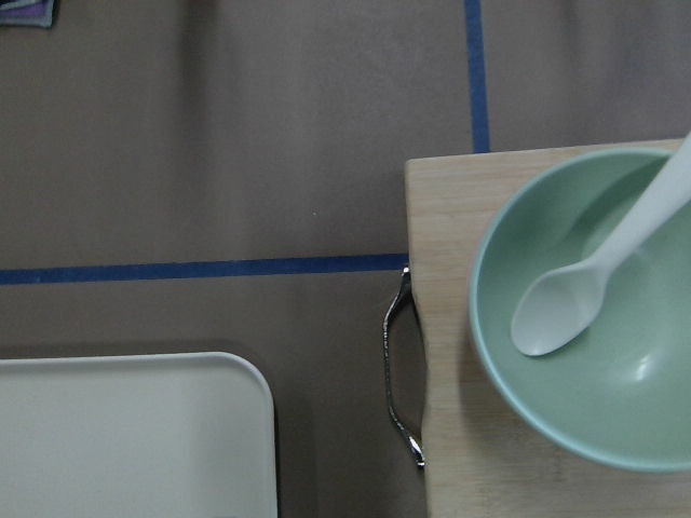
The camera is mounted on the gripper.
Judge whether the point at (93,359) lies more than 5.3 inches away from the camera. -> yes
How far away from the viewer does the point at (299,381) sit? (Unit: inches) Tell me briefly. -> 12 inches, roughly.
What is the depth value of the point at (90,222)? (Unit: inches) Tell me briefly. -> Looks like 13 inches.
Quick one: depth of the point at (432,367)? (Unit: inches) Answer in a sentence. -> The point at (432,367) sits about 11 inches away.
the depth at the point at (626,58)? (Unit: inches) Tell me briefly. -> Around 12 inches.
i need the depth for the point at (41,241)
(Unit: inches) Answer in a sentence. -> I'd estimate 13 inches.
Find the distance between the point at (123,356) and the camera. (Unit: inches) Answer in a sentence. -> That's 12 inches.
